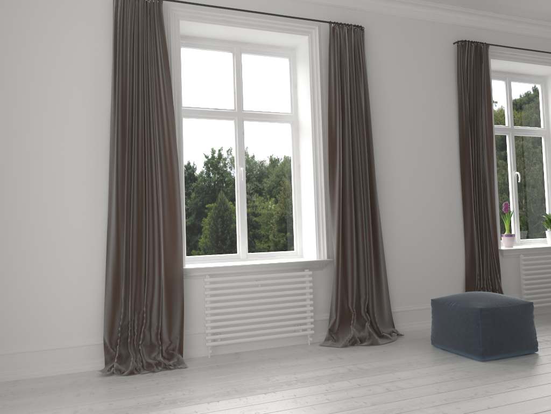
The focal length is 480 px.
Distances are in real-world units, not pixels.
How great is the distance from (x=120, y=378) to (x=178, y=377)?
382mm

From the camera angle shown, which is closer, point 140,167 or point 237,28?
point 140,167

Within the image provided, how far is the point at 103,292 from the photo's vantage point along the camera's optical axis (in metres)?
3.41

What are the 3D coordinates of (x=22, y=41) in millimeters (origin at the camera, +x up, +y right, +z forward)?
(1148, -1762, 3320)

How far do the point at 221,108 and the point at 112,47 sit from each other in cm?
104

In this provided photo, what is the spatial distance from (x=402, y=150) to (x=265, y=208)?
1381 mm

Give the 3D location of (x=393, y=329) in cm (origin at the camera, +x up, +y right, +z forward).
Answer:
(-105, 101, 410)

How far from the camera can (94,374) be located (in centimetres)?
323

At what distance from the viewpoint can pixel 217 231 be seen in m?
4.10

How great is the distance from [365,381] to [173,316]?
1.40m

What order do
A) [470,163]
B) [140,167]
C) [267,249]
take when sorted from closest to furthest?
[140,167] → [267,249] → [470,163]

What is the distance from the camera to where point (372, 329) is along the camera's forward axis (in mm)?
3959

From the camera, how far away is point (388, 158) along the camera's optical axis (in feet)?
14.2

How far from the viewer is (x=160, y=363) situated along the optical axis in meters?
3.29

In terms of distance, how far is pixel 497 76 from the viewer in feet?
17.4

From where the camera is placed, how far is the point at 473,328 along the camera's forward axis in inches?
128

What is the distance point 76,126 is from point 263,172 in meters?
1.60

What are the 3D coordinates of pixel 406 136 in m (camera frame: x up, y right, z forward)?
(0.65, 1.21, 4.42)

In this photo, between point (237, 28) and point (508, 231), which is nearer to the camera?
point (237, 28)

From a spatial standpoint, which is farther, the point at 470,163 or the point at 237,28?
the point at 470,163

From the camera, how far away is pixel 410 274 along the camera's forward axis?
4343mm

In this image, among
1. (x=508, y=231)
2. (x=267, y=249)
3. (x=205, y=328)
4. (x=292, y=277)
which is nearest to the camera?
(x=205, y=328)

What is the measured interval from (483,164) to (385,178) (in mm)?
1092
